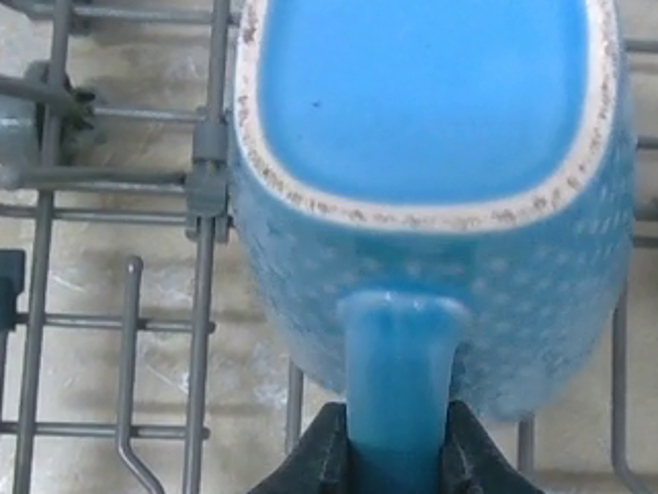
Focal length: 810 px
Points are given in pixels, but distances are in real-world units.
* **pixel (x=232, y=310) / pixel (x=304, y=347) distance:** 120 millimeters
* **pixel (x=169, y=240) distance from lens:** 257 millimeters
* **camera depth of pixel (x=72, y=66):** 271 millimeters
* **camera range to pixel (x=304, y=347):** 135 millimeters
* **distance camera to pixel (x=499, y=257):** 106 millimeters
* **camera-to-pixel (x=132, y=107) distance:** 254 millimeters
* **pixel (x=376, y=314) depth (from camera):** 110 millimeters
